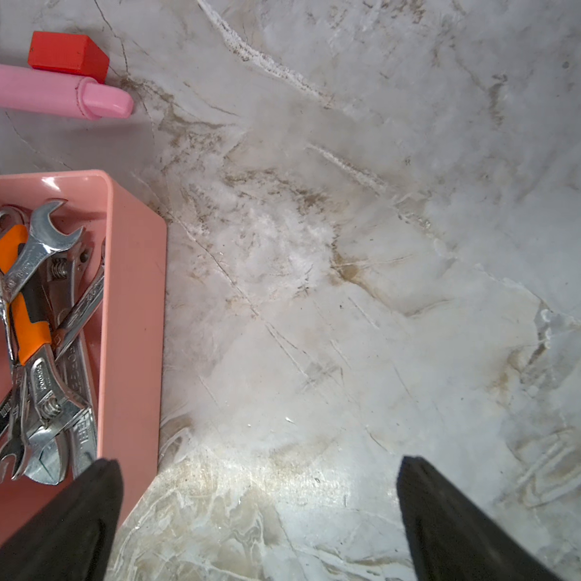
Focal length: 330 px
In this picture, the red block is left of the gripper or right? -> Left.
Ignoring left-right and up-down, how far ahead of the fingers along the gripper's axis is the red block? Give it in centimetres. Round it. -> 27 centimetres.
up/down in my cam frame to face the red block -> Up.
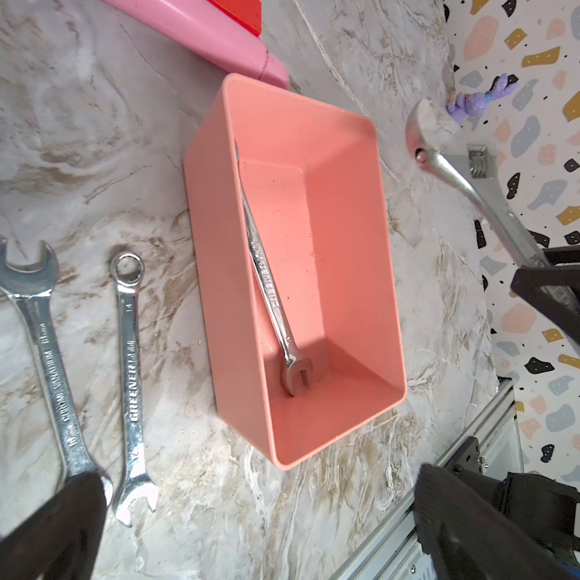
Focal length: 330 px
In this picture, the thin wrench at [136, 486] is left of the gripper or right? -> Left.
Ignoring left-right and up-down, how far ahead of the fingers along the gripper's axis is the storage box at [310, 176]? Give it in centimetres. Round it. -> 29 centimetres.
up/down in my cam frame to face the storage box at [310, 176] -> Up.
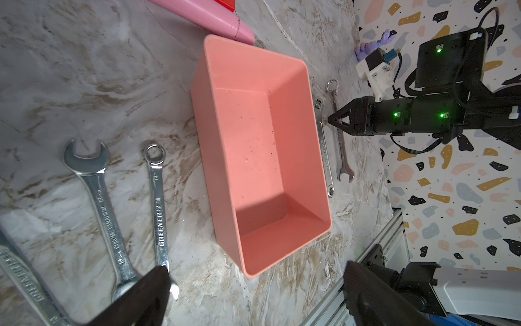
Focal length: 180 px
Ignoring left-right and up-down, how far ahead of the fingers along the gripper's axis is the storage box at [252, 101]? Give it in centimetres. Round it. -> 25 centimetres.
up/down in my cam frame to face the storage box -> Up.
